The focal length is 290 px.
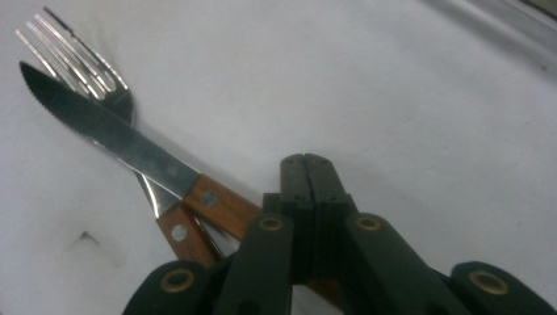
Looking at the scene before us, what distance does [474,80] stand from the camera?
11.7cm

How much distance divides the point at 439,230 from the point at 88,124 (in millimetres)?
133

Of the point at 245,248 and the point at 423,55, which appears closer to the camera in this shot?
the point at 245,248

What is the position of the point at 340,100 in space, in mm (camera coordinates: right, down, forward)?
(27, -24, 122)

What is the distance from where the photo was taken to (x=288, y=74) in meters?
0.13

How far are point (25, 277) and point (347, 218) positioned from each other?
0.450 ft

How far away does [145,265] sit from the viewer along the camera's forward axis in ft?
0.38

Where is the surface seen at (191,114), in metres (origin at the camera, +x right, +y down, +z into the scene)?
(-0.039, -0.019, 0.128)

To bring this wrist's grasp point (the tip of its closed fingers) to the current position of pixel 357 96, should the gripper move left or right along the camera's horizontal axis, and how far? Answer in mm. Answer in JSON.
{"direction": "right", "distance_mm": 25}

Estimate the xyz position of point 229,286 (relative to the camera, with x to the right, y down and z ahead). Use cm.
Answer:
(-0.9, 2.3, 5.0)

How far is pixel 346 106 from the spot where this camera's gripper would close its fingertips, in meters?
0.04

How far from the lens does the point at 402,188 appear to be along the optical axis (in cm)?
11.1

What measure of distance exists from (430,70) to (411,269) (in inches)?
3.81

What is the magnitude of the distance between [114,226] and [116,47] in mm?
87

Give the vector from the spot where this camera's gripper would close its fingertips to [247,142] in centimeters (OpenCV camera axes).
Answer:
(-2.2, -1.3, 1.0)

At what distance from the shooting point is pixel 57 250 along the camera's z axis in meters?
0.12

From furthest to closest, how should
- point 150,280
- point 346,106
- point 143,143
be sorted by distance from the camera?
point 346,106 > point 143,143 > point 150,280

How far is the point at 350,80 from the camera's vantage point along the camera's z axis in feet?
0.40

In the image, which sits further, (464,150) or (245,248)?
(464,150)

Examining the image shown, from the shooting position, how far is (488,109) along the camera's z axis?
114 millimetres

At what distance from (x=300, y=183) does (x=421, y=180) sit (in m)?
0.06

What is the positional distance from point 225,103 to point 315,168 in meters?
0.06

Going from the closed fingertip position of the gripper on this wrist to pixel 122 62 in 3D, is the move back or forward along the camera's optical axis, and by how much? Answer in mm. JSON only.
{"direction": "forward", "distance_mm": 26}

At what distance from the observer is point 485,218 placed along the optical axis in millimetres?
105

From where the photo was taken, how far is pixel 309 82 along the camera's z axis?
12.5cm

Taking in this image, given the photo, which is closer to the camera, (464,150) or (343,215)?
(343,215)

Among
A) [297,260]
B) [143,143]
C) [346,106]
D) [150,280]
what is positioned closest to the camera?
[150,280]
